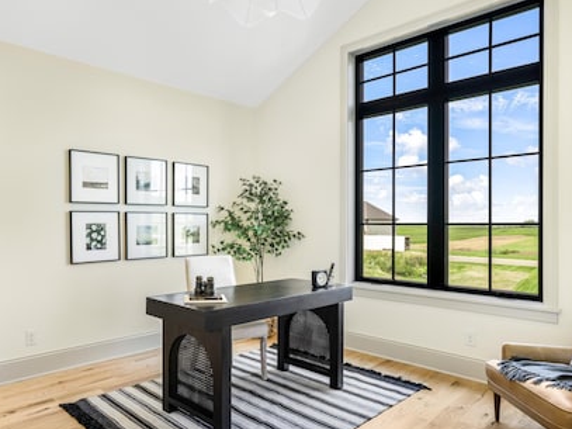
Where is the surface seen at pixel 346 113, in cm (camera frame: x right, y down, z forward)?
(56, -99, 452)

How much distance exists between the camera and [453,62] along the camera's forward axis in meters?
4.08

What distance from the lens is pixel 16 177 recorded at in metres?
3.31

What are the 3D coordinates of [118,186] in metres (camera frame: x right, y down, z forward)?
(-1.54, -0.26, 3.96)

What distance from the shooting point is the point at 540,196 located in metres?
3.60

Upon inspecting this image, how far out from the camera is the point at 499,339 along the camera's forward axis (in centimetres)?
365

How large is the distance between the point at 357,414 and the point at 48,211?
2811 mm

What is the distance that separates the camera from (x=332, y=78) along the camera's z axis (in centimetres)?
463

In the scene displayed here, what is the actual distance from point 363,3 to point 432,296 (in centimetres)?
276

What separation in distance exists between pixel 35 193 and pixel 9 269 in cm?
64

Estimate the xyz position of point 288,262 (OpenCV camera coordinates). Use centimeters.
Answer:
(1, 52, 495)

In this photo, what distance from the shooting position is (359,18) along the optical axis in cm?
446

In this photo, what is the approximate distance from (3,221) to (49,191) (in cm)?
44

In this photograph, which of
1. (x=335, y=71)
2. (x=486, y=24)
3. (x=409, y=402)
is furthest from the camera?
(x=335, y=71)

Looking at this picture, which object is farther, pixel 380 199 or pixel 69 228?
pixel 380 199

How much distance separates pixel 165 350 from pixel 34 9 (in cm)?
264

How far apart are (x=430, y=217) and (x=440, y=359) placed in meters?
1.19

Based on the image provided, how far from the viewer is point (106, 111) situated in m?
3.91

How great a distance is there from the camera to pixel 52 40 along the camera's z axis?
3.40 metres

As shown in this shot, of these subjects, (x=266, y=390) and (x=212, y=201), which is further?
(x=212, y=201)

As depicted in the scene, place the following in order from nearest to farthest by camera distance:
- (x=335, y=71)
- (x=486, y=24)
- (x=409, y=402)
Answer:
(x=409, y=402) < (x=486, y=24) < (x=335, y=71)

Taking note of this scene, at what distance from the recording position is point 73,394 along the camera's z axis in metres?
3.08

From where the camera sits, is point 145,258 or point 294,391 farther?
point 145,258
